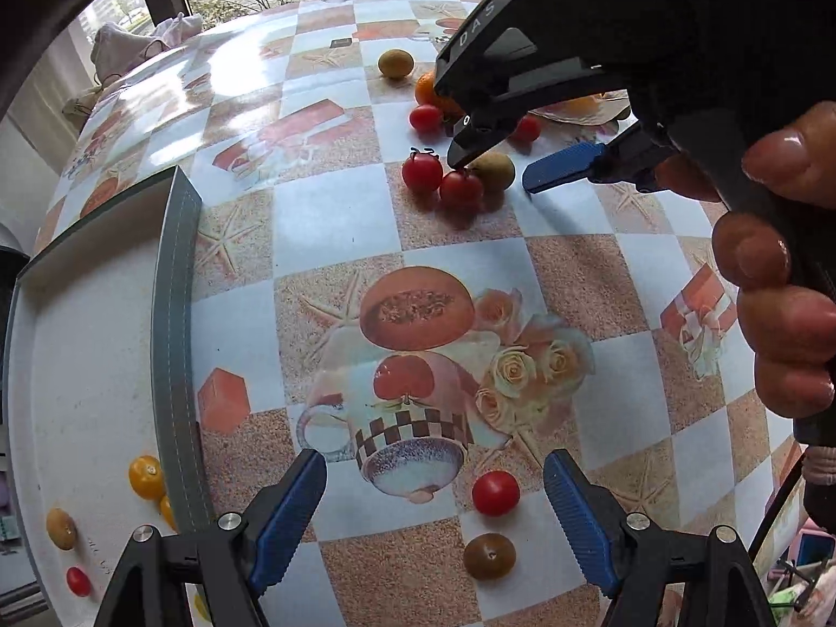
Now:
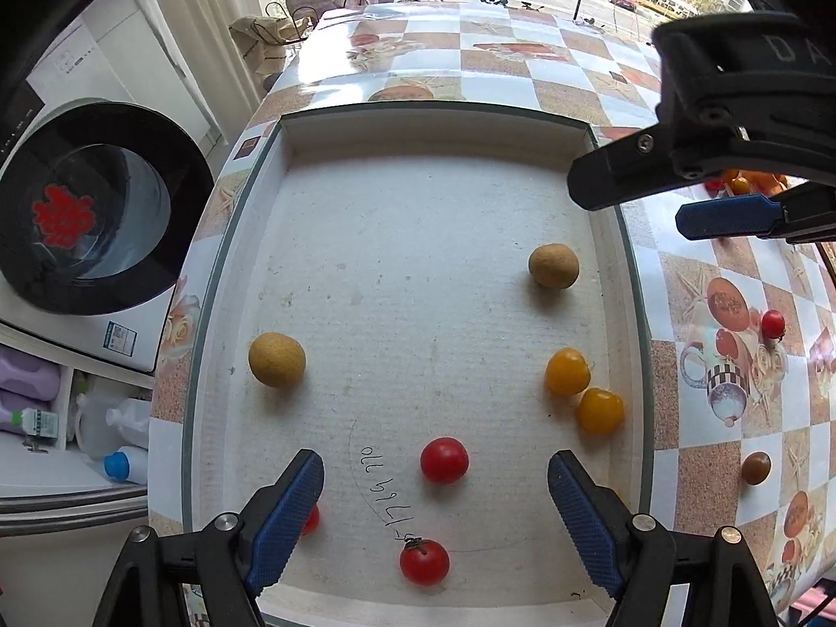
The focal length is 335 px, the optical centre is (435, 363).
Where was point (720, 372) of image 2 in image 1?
[386, 428]
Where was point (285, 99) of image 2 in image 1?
[47, 226]
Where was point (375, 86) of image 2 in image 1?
[89, 191]
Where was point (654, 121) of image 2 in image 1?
[363, 77]
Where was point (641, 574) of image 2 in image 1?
on the gripper
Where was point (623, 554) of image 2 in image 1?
on the gripper
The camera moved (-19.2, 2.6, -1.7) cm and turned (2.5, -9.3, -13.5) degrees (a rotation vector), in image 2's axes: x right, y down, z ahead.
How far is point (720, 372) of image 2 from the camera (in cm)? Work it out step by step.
In image 1: (386, 428)
Lens distortion: too large to triangulate
Depth ≈ 16.1 cm
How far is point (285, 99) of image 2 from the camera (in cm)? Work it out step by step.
In image 1: (47, 226)
Lens distortion: too large to triangulate
Depth ≈ 21.7 cm
